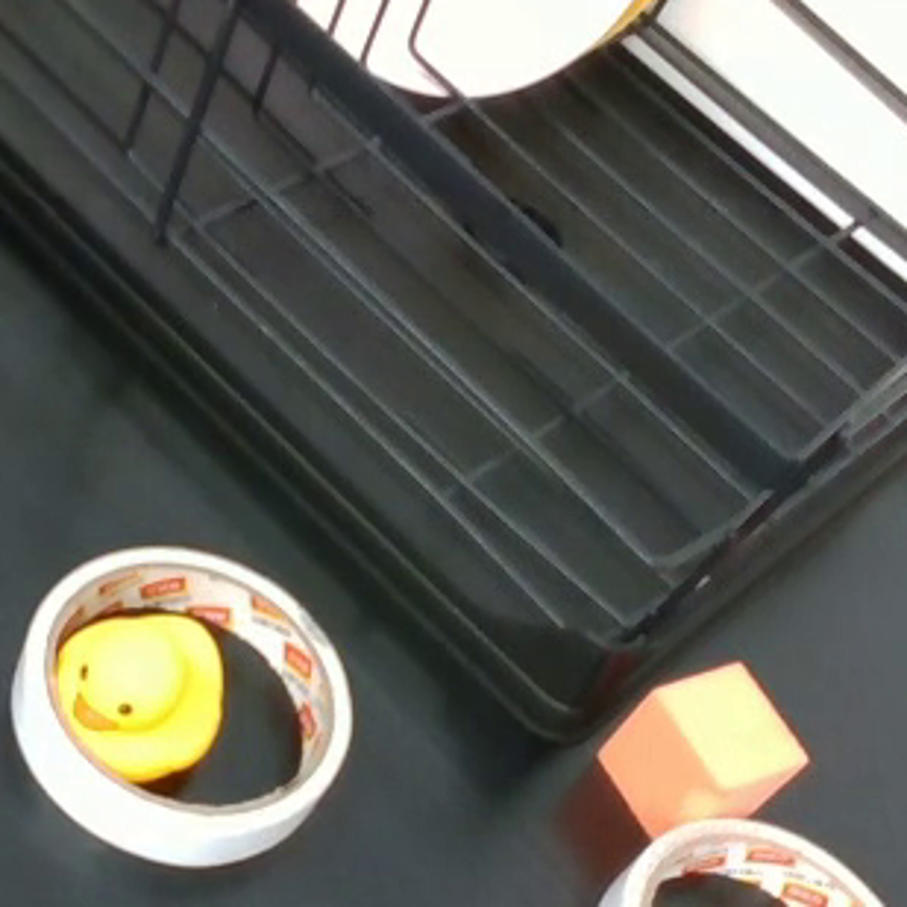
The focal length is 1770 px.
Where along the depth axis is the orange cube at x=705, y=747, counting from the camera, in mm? 511 millimetres
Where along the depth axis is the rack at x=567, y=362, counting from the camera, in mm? 614 millimetres
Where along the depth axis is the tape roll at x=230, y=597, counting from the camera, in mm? 511 millimetres
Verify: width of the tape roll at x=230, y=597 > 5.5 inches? no
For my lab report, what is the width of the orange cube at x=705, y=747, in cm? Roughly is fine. 5 centimetres
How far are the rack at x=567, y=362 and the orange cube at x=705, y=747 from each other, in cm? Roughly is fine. 17 centimetres
